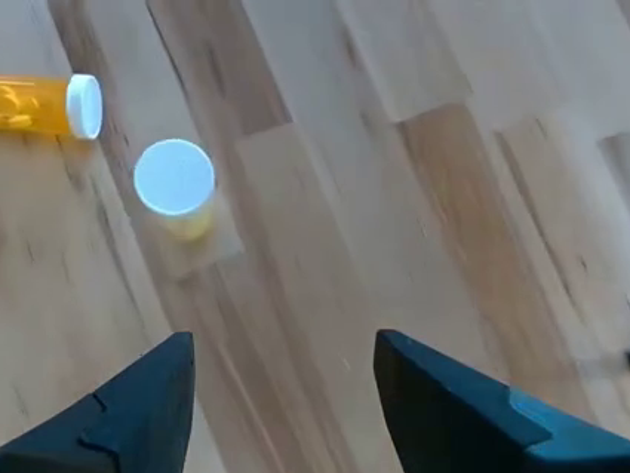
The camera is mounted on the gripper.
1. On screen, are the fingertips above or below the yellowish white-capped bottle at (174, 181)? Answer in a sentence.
The fingertips appear below the yellowish white-capped bottle at (174, 181) in the picture.
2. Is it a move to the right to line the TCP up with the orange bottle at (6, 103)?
no
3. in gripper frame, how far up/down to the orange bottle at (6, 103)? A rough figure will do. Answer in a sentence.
In the end effector's frame, the vertical correction needed to align with the orange bottle at (6, 103) is 5 cm up.
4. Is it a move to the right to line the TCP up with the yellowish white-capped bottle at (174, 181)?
no
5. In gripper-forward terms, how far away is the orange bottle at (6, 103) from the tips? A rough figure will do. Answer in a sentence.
Along where the gripper points, the separation between its tips and the orange bottle at (6, 103) is 12 cm.
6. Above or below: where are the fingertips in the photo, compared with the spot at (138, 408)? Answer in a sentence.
The fingertips appear above the spot at (138, 408) in the photo.
